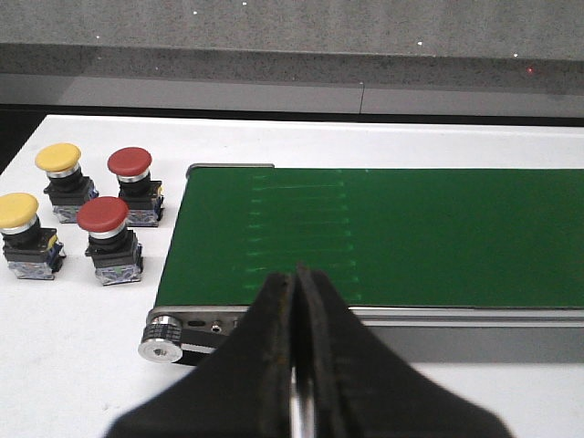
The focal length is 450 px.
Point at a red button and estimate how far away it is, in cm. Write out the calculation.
Pixel: (130, 161)
Opposite edges: (108, 161), (151, 161)
Apparent span = 151 - 108 = 43 px
Real span ≈ 3.7 cm
Distance from the camera = focal length · real span / apparent span = 450 · 3.7 / 43 = 38.7 cm
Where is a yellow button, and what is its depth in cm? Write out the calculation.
Pixel: (59, 157)
Opposite edges: (36, 157), (79, 157)
Apparent span = 79 - 36 = 43 px
Real span ≈ 3.7 cm
Distance from the camera = focal length · real span / apparent span = 450 · 3.7 / 43 = 38.7 cm
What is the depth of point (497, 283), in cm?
31.5
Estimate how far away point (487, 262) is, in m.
0.330
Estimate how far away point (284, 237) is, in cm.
34.7
